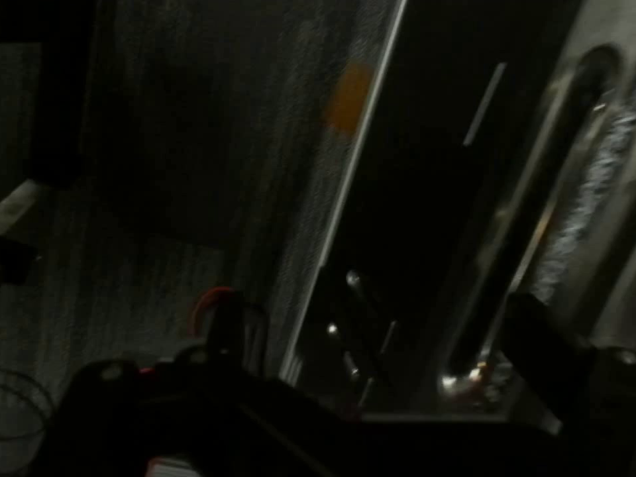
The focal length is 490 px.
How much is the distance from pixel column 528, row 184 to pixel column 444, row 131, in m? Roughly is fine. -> 0.18 m
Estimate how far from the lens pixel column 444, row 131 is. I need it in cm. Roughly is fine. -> 64 cm
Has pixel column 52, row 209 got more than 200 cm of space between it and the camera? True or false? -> false
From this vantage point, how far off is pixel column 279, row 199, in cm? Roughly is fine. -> 112 cm
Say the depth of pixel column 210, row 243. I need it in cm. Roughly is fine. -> 111 cm
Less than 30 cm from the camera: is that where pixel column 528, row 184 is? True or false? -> false
